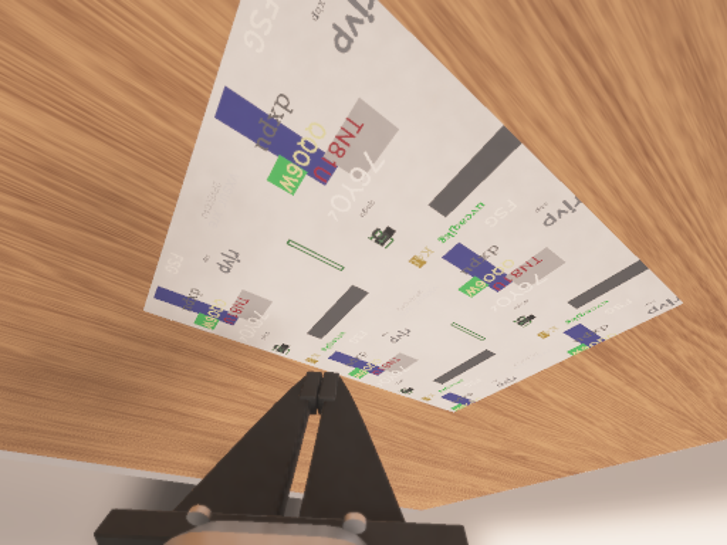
Does the surface at (30, 53) appear closer to the camera than the surface at (642, 199) in this picture?
Yes.
Distance of the surface at (107, 169) from camera < 20 centimeters?
Yes.
Is the camera closer to the surface at (415, 65) than to the surface at (402, 220)?
Yes.
Which one is closer to the lens, the surface at (509, 341) or the surface at (376, 261), in this image?
The surface at (376, 261).
